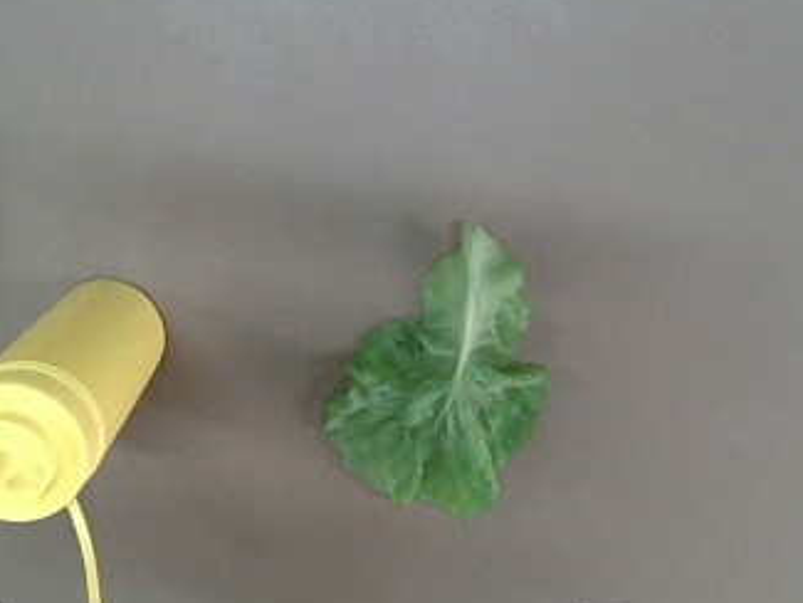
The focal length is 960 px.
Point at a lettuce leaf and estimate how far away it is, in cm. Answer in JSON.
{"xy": [441, 401], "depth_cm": 53.8}
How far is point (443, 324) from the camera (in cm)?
53.0
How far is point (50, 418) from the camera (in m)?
0.376
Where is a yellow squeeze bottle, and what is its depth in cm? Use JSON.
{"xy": [50, 406], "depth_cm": 37.6}
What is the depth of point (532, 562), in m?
0.581
